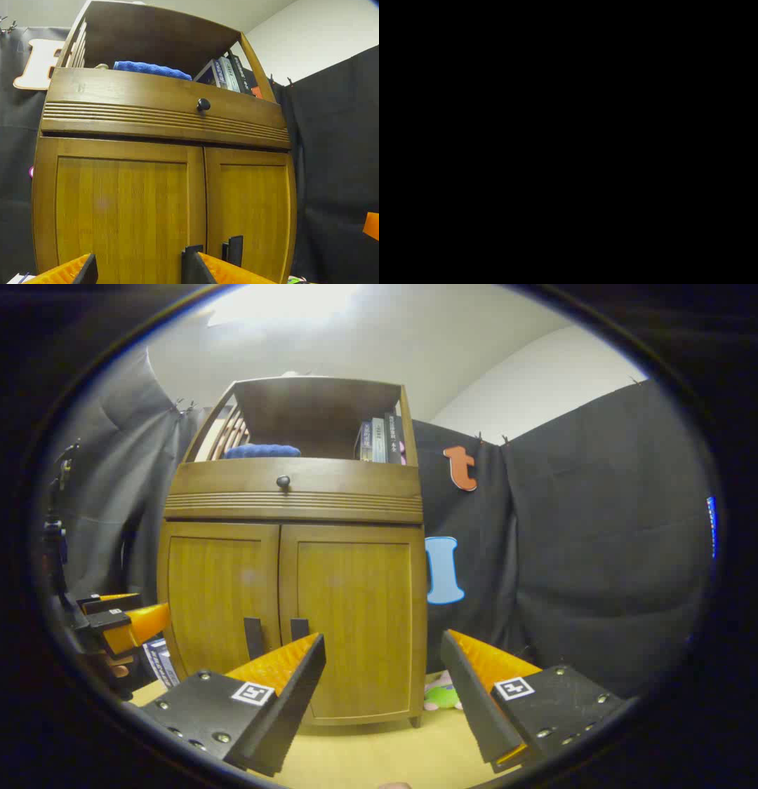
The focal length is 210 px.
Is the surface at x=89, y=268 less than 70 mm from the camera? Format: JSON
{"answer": false}
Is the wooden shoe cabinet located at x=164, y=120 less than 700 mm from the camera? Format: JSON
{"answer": true}
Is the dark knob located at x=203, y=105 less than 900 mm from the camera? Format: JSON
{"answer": true}
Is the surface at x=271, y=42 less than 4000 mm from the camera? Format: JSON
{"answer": true}
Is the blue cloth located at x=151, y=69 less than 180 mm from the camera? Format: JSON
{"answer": false}
